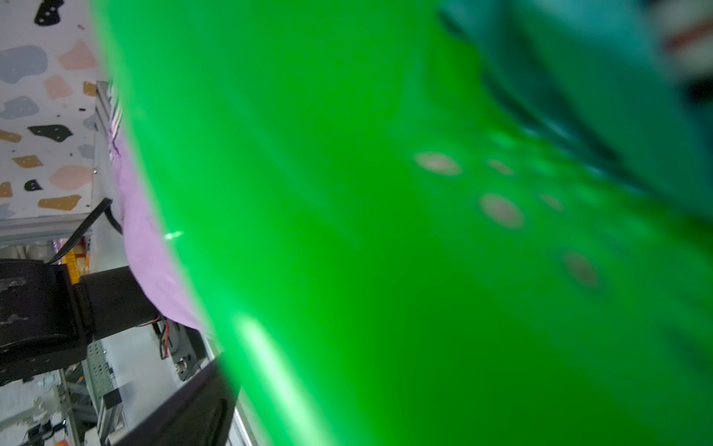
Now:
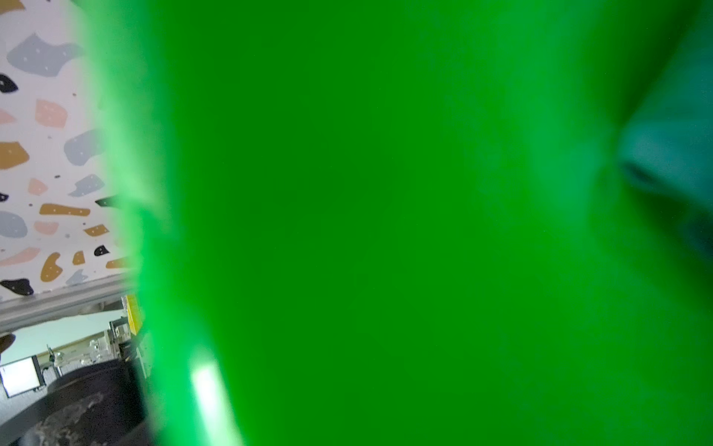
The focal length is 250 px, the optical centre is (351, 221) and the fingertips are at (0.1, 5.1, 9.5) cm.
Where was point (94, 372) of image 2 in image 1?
[20, 265]
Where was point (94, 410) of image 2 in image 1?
[15, 290]
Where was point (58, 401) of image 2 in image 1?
out of view
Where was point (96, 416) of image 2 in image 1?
[17, 295]
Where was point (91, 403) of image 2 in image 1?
[12, 283]
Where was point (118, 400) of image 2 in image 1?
[40, 286]
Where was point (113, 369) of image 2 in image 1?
[37, 264]
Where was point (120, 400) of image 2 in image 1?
[42, 287]
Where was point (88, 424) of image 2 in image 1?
[7, 299]
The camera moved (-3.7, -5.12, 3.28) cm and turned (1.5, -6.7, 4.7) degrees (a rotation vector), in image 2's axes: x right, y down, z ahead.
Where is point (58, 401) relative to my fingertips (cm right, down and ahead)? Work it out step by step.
Same point in image 1: out of view, so can't triangulate
Depth ≈ 17.8 cm
Right of the camera ≈ -20.9 cm
Down from the camera ≈ 12.0 cm
From the fingertips = (right, down, depth) - fingertips = (-20.9, 12.0, 17.8) - (0.1, 5.1, 9.5) = (-21.0, 6.9, 8.3) cm
Between the fingers? no
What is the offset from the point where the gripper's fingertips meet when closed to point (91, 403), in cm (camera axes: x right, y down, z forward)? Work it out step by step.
Same point in image 1: (12, 283)
Lens distortion: small, but non-square pixels can throw off triangulation
Depth ≈ 19.2 cm
Right of the camera ≈ -20.1 cm
Down from the camera ≈ 13.0 cm
From the fingertips = (right, down, depth) - fingertips = (-20.1, 13.0, 19.2) - (0.1, 5.1, 9.5) = (-20.2, 7.9, 9.7) cm
Between the fingers? no
